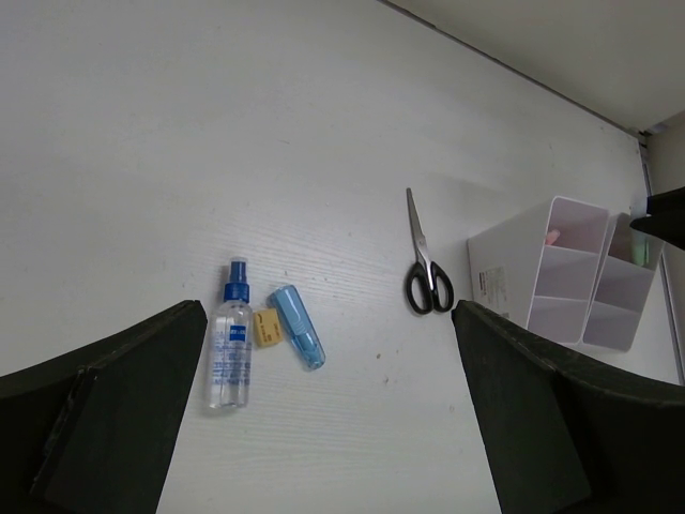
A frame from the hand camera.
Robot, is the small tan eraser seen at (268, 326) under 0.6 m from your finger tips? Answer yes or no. yes
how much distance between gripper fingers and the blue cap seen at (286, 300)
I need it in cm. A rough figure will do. 25 cm, roughly.
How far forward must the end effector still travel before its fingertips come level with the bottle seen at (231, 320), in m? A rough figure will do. 0.11 m from the fingertips.
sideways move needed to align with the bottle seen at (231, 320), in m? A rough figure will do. 0.09 m to the left, more or less.
